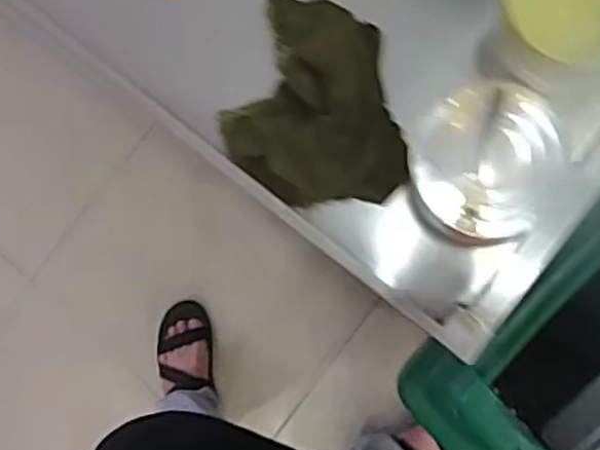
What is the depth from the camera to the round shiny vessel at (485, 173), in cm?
49.0
